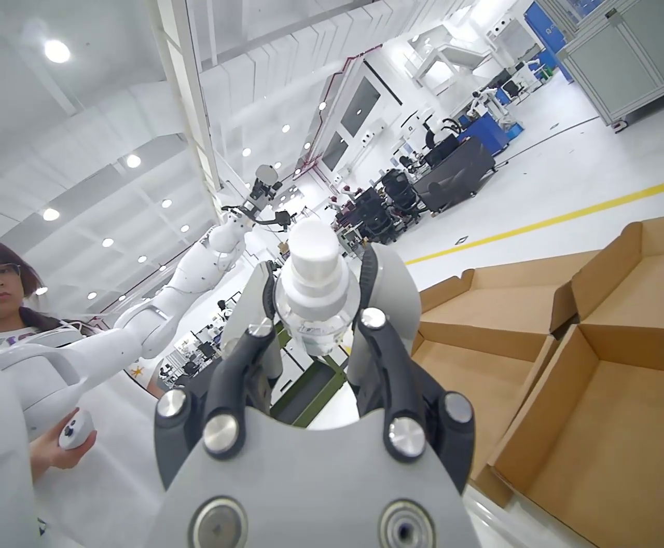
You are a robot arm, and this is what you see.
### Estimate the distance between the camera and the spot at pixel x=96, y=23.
7.5 feet

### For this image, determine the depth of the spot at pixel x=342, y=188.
23.4 feet

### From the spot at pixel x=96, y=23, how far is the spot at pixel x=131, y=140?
5.2 feet

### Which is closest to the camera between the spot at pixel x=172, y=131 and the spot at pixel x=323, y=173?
The spot at pixel x=172, y=131

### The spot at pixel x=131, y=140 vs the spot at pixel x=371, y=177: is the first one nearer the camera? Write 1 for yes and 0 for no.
1

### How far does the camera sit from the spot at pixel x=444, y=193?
11.3 feet

